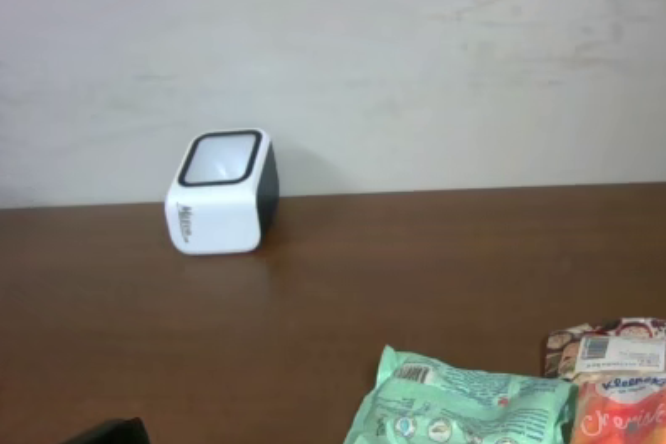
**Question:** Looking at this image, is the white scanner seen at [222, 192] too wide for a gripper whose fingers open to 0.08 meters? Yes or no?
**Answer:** yes

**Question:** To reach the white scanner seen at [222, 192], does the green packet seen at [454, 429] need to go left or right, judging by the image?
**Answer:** left

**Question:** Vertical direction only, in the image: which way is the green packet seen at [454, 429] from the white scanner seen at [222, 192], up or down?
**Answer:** down

